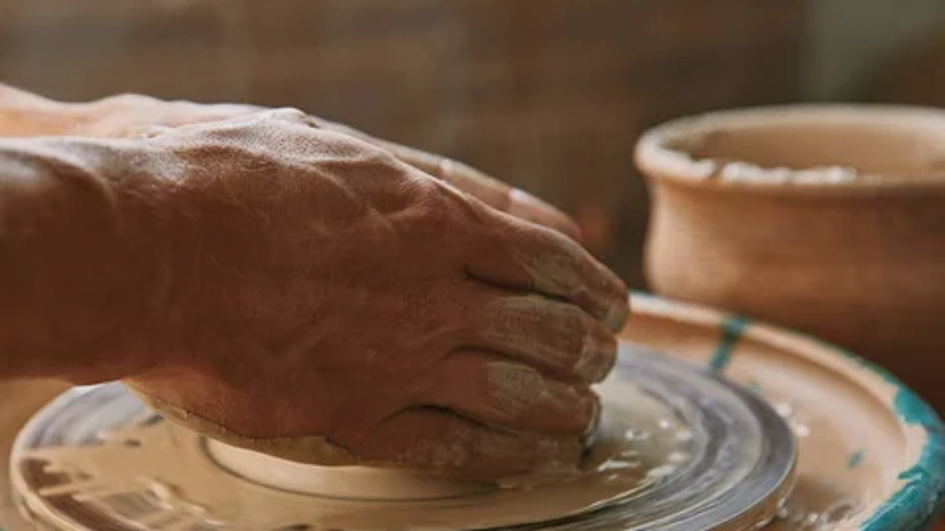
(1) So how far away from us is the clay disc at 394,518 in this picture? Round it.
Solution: Approximately 0.76m
